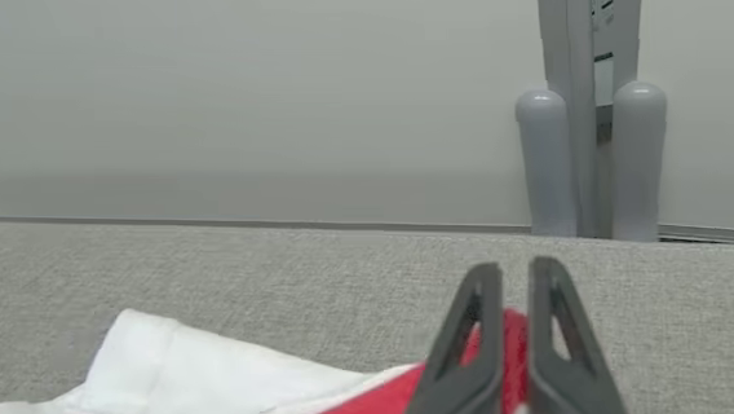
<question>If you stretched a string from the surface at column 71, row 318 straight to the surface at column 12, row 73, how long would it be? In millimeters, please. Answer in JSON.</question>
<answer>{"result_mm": 368}</answer>
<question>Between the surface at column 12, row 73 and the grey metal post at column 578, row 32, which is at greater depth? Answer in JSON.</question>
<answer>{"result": "surface at column 12, row 73"}</answer>
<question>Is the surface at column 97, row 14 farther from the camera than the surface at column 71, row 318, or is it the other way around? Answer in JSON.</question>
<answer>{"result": "surface at column 97, row 14"}</answer>
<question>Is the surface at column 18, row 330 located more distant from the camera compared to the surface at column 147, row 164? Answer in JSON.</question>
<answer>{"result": false}</answer>
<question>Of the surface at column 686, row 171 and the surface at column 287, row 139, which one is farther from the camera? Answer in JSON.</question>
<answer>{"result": "surface at column 287, row 139"}</answer>
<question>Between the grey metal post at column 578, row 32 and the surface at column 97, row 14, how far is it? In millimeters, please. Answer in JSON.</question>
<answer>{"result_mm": 344}</answer>
